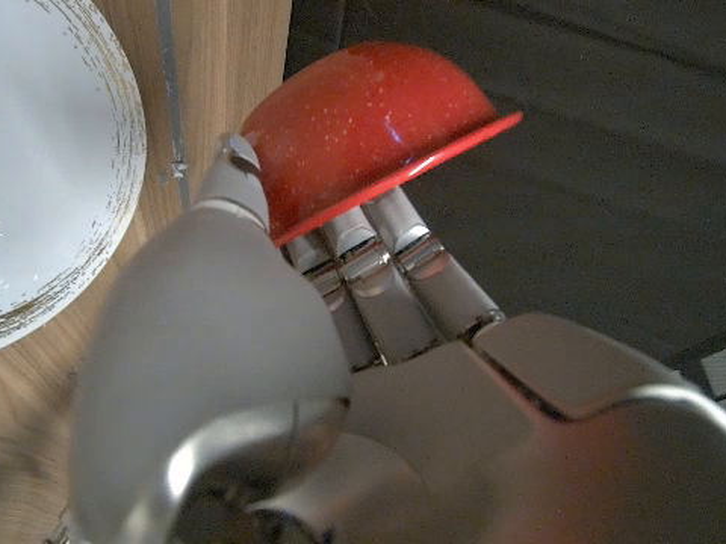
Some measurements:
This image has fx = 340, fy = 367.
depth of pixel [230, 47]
38.1cm.

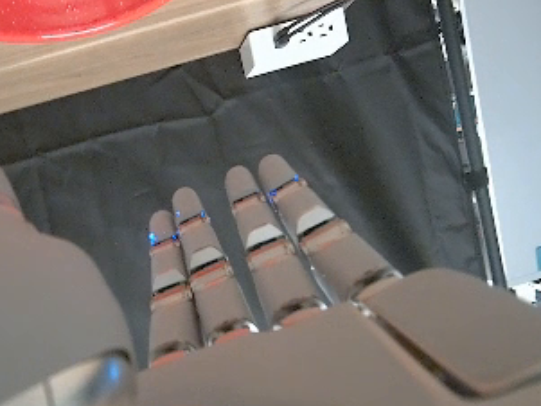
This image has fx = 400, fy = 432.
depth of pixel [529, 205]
146.6cm.

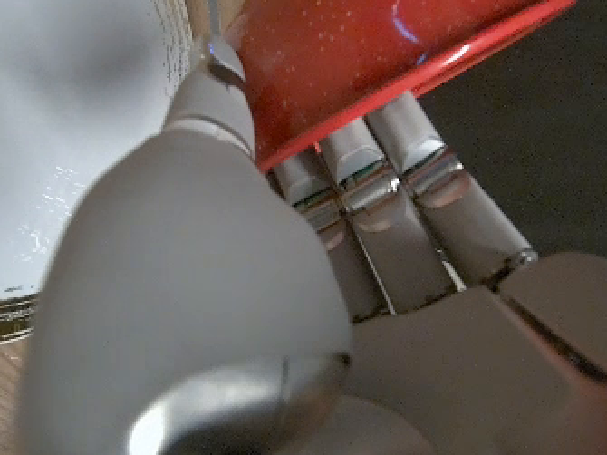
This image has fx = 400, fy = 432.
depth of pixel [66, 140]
26.6cm.

